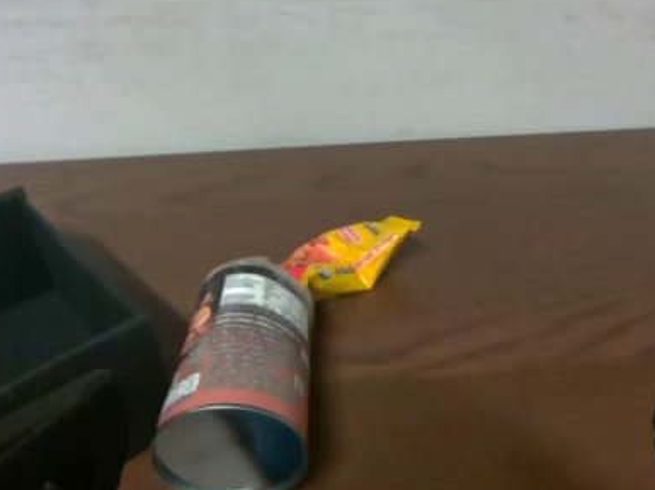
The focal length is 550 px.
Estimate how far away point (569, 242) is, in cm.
43.8
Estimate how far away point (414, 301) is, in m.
0.379
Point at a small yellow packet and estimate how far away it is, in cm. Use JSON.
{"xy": [339, 262], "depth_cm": 37.5}
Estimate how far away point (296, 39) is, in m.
0.545
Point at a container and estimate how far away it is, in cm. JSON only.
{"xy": [228, 450], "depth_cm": 23.2}
